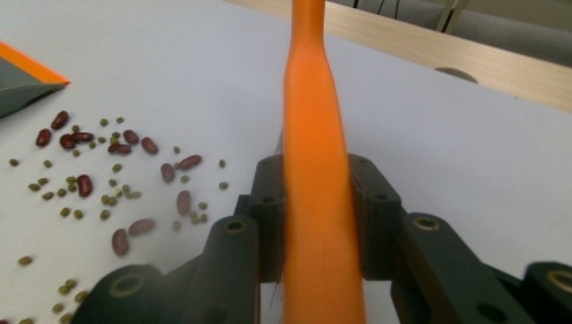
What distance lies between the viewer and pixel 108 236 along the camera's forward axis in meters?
0.168

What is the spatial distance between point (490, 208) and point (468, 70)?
0.550 feet

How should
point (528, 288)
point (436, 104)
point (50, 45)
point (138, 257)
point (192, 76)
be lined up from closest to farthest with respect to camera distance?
1. point (528, 288)
2. point (138, 257)
3. point (436, 104)
4. point (192, 76)
5. point (50, 45)

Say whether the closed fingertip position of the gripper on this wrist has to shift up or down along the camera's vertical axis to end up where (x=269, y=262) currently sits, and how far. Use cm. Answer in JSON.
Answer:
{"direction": "down", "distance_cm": 2.0}

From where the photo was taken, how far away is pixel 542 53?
1.097m

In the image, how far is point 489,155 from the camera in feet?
0.649

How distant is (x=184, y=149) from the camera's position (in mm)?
206

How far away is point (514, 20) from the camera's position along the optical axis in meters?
1.074

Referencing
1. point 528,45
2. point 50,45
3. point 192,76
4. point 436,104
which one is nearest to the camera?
point 436,104

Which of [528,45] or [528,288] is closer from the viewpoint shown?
[528,288]

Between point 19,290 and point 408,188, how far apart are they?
0.732 feet

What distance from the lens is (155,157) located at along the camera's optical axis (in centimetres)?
20.2

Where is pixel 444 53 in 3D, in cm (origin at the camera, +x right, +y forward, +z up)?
(16.4, 30.0, 11.1)

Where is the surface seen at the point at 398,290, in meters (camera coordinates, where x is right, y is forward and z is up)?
(0.028, 0.071, -0.032)

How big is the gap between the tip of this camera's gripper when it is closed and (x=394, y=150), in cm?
11.2

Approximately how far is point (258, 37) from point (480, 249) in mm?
252

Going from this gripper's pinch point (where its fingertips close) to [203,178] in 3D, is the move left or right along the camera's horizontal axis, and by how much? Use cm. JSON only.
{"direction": "left", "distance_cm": 6.2}

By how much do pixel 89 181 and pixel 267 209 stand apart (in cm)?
16.6

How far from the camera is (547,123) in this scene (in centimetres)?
21.4

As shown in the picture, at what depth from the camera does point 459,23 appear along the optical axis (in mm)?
1187

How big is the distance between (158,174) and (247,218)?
14.0 cm

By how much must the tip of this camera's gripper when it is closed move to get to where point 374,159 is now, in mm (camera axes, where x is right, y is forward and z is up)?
(51, 85, 7)

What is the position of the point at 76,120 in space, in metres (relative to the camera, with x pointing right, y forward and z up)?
(-0.162, 0.225, 0.031)

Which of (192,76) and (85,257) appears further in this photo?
(192,76)

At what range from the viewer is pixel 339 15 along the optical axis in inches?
13.70

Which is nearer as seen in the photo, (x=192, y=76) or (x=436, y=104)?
(x=436, y=104)

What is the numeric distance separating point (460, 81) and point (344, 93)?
0.099m
